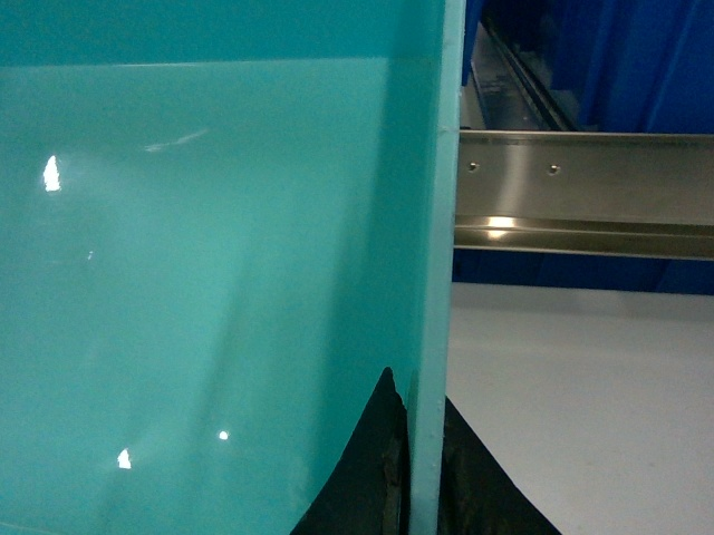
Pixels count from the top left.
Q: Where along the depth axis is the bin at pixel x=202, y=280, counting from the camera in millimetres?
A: Approx. 189 mm
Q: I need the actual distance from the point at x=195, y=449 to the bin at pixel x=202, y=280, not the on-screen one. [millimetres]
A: Approx. 68 mm
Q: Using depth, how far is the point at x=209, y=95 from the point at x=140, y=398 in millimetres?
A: Approx. 139 mm
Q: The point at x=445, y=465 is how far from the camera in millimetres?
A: Approx. 70 mm
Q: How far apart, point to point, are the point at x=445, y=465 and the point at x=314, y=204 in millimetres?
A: Approx. 139 mm
